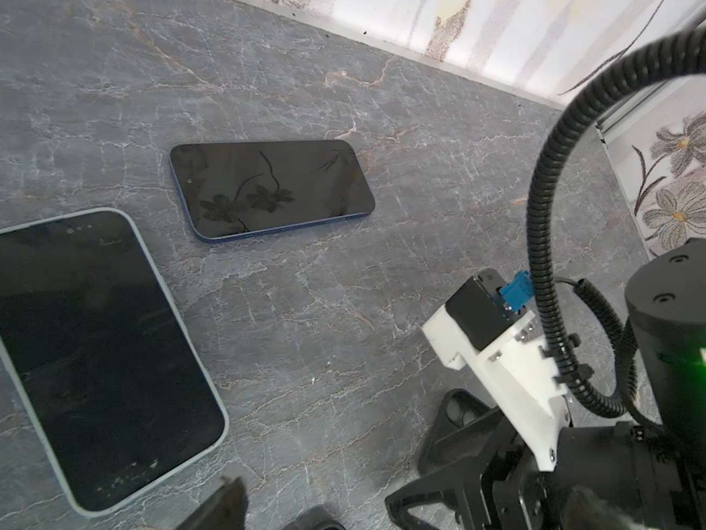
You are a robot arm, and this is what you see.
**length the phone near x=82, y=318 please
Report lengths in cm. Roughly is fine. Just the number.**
15

